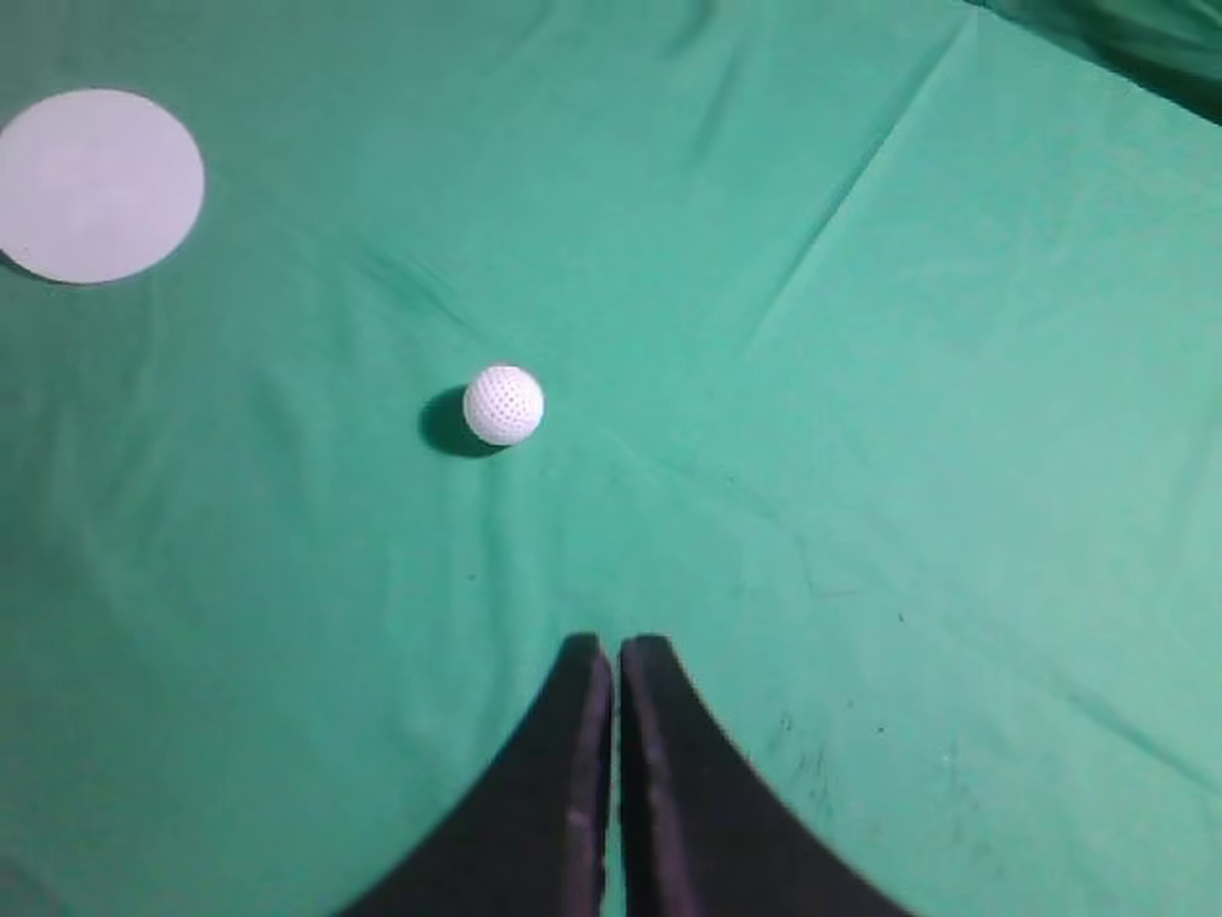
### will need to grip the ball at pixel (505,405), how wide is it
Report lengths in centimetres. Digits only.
4.1

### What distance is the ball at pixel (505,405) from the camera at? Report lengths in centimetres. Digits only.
45.8

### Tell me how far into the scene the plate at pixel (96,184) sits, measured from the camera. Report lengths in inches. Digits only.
21.3

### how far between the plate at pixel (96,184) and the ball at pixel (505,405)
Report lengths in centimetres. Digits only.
28.7

